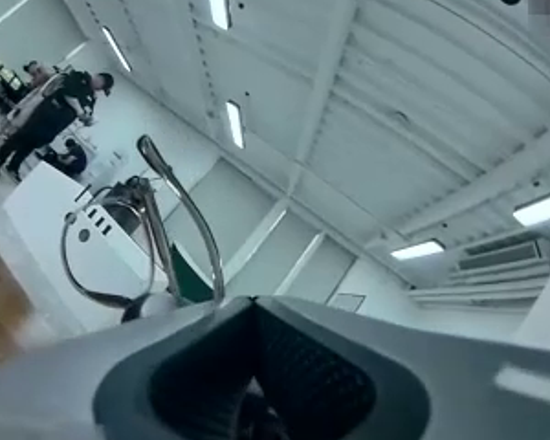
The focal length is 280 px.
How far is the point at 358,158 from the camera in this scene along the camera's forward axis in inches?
130.35

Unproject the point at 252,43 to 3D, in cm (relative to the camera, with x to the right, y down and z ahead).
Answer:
(-22.0, -190.6, 258.3)

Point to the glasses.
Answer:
(138, 228)

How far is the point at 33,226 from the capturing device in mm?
1831

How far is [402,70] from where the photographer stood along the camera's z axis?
1.912 metres

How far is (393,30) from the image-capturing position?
1635 millimetres

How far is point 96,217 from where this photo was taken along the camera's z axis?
6.404 feet

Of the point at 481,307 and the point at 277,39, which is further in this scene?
the point at 481,307

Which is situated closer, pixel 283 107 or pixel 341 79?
pixel 341 79

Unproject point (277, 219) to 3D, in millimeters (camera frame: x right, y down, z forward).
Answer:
(52, -13, 5049)

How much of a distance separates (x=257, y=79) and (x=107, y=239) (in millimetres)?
2513

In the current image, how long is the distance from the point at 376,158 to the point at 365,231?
6.112 feet

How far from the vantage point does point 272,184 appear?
5104 mm

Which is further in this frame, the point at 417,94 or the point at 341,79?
the point at 341,79

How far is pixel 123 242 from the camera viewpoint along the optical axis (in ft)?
7.159

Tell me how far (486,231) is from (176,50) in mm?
4743

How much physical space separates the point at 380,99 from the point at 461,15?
42.72 inches

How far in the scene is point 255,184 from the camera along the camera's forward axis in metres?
5.090
